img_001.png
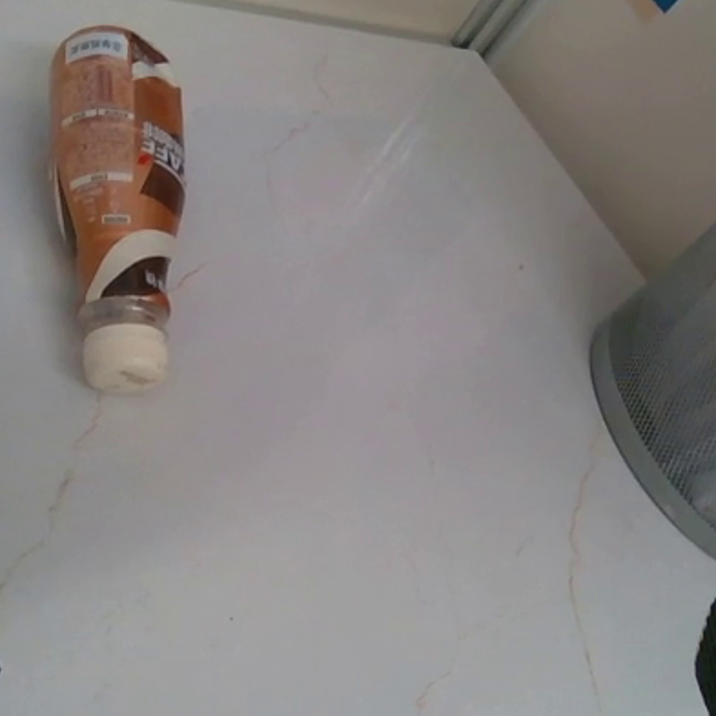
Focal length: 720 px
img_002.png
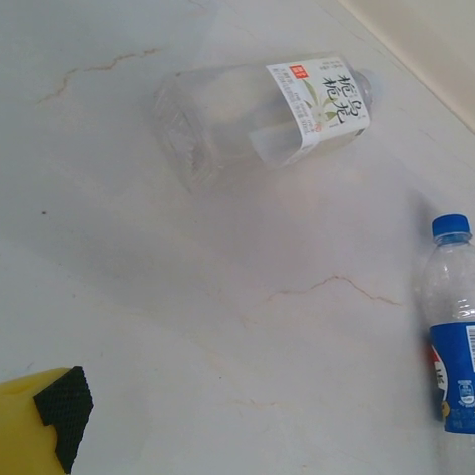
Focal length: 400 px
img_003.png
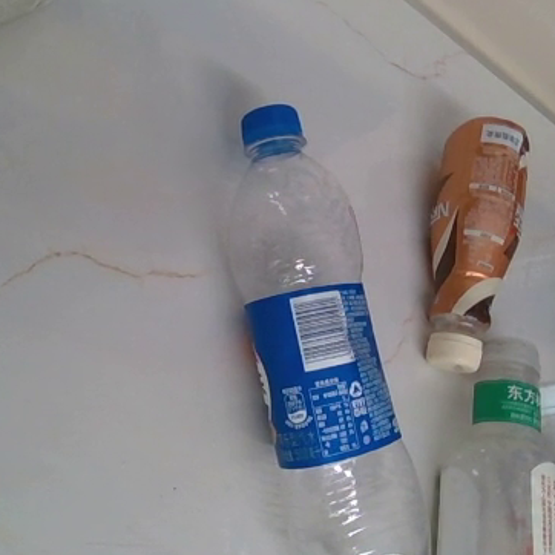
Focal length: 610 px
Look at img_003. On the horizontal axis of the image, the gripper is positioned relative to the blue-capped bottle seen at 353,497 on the left.
